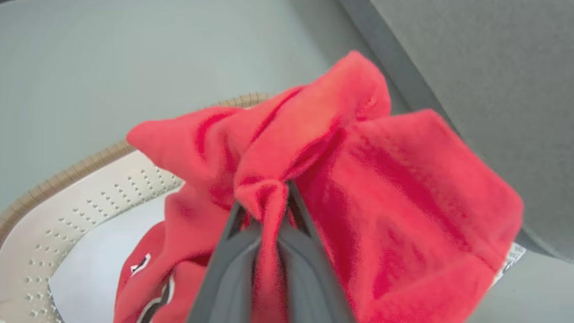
The distance from the camera to the pale sheet @ (101, 254) comes out to 29.7 cm.
Seen from the camera, of the surface at (225, 6) and the cream basket @ (53, 188) the further one is the surface at (225, 6).
The scene depth at the surface at (423, 61) is 38.2 cm.
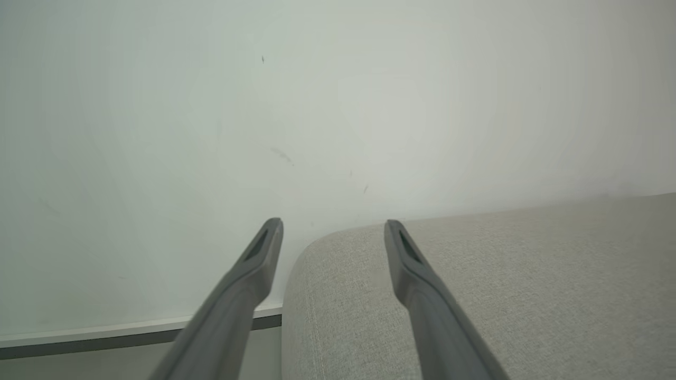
The distance from the camera to the white wall @ (317, 105) comes out to 44.9 cm.
Seen from the camera, of the surface at (180, 90) and the surface at (529, 72) the further one is the surface at (529, 72).
The scene depth at the surface at (295, 359) is 26.7 cm.
